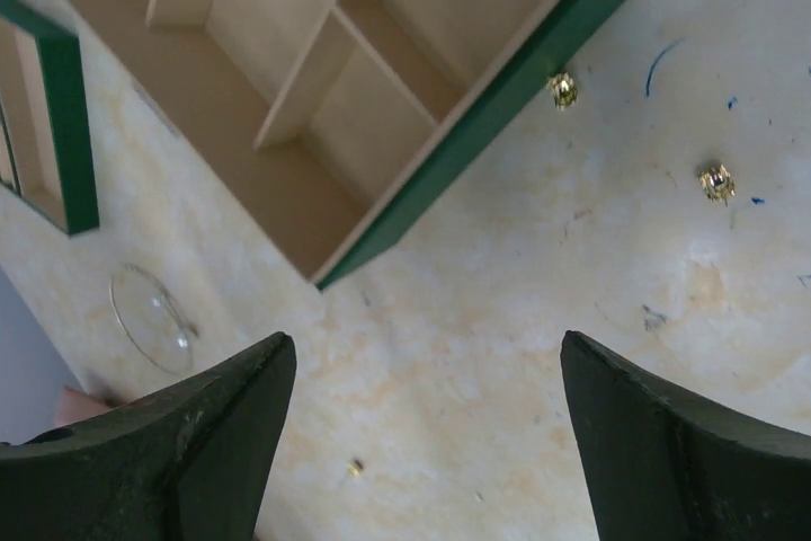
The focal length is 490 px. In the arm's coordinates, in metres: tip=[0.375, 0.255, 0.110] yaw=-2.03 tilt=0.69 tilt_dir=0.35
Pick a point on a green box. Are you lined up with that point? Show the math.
Green box: at (475, 117)
Spot straight below the gripper: (532, 250)
Error right in the picture ~ -0.006 m
Error up in the picture ~ 0.062 m
Picture right, in the arm's axes = (cos(yaw), sin(yaw)) = (cos(-2.03), sin(-2.03)) = (-0.443, -0.896)
Picture up, in the arm's axes = (-sin(yaw), cos(yaw)) = (0.896, -0.443)
Move = error right * picture right + error up * picture up = -0.006 * (-0.443, -0.896) + 0.062 * (0.896, -0.443) = (0.058, -0.022) m
New position = tip + move = (0.375, 0.255) + (0.058, -0.022) = (0.433, 0.233) m
Distance to move = sqrt(0.058**2 + (-0.022)**2) = 0.062 m
Lined up (within 0.02 m)? 0.062 >= 0.02, so no
